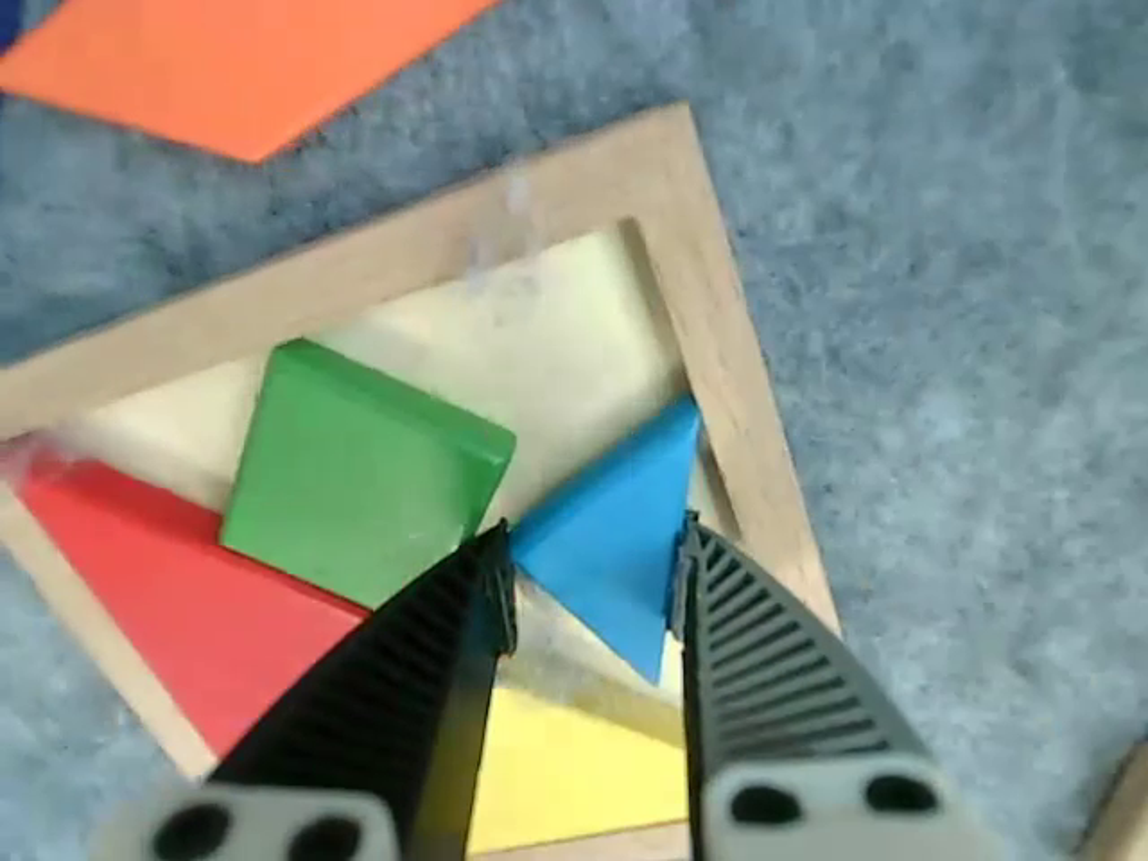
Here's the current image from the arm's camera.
Edge to edge, how wide is the green square? Answer: Best guess: 3.5 centimetres.
Can you tell how far the red triangle located at <225, 626> is from the camera? Answer: About 13.3 centimetres from the camera.
How far is the red triangle located at <225, 626> located from the green square located at <368, 476>? Answer: They're about 4.0 centimetres apart.
